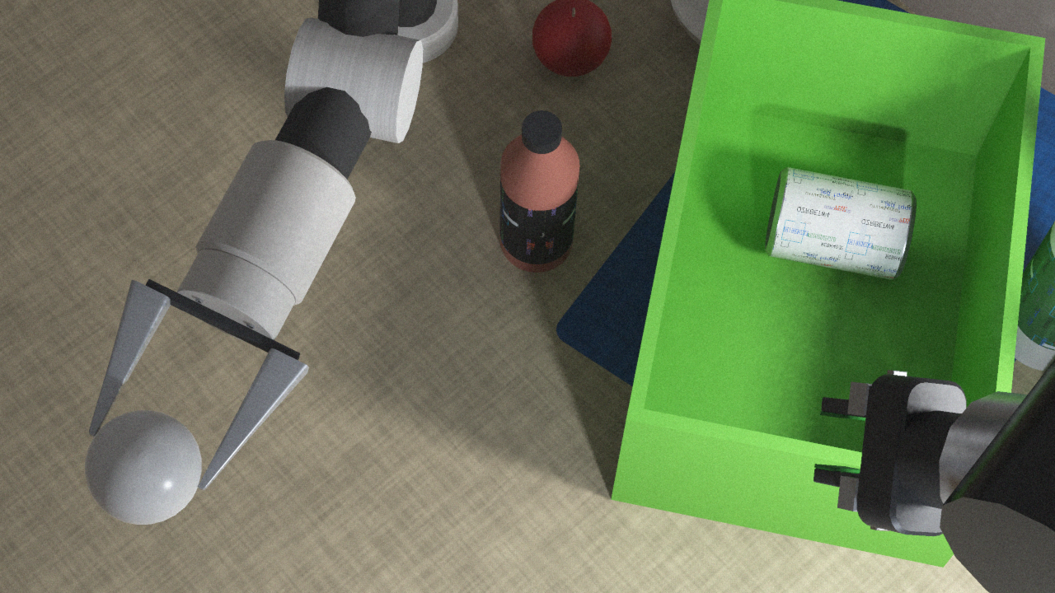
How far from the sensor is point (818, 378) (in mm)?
1415

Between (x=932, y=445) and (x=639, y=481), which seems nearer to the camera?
(x=932, y=445)

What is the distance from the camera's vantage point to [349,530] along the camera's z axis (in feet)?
4.451

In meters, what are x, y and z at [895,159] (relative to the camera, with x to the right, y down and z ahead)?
(0.315, -0.117, 1.504)

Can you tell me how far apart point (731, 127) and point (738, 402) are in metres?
0.255

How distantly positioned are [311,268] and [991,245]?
22.50 inches

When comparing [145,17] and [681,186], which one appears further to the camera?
[145,17]

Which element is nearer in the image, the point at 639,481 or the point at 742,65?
the point at 639,481

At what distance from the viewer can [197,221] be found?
1470 mm

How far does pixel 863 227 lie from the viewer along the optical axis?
1.396 meters

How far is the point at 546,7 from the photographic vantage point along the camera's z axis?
151.1 centimetres

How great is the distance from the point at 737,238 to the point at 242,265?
0.552 metres

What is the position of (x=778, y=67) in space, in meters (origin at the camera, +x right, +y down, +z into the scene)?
(0.207, -0.189, 1.451)

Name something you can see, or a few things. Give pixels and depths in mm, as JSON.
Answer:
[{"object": "ball", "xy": [143, 467], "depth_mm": 993}]

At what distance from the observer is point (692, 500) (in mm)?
1334

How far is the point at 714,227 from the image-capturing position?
1.473 meters

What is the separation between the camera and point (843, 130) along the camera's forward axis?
1.515 metres

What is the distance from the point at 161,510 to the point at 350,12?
330 millimetres
